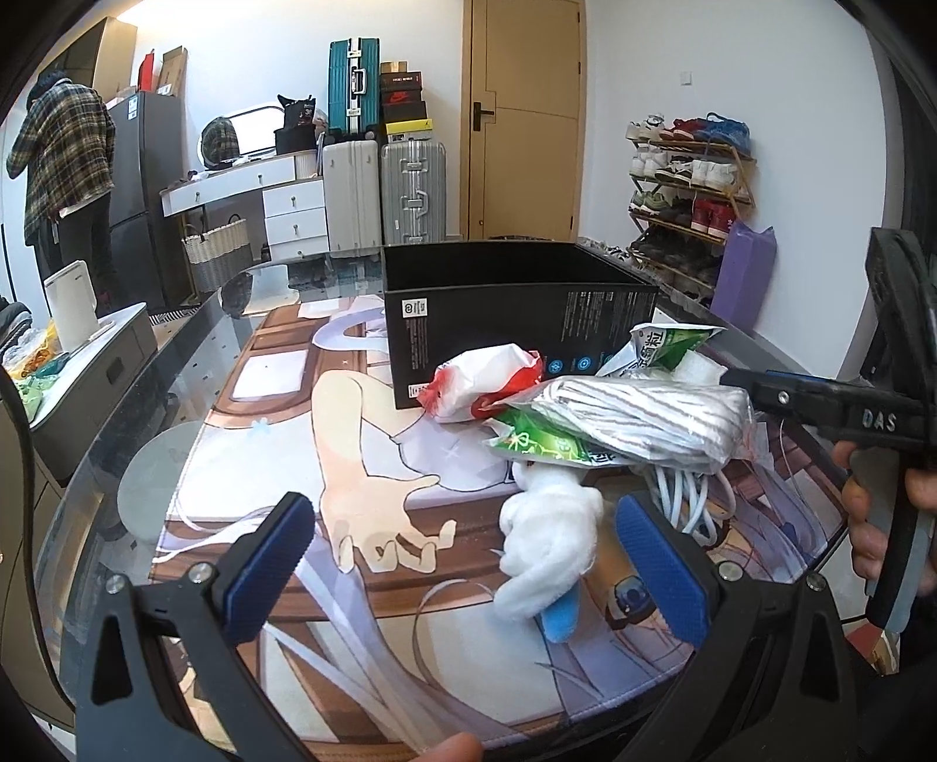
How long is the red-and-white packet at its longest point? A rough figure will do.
65 mm.
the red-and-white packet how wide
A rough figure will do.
33 mm.
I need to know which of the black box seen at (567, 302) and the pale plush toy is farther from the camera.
The black box.
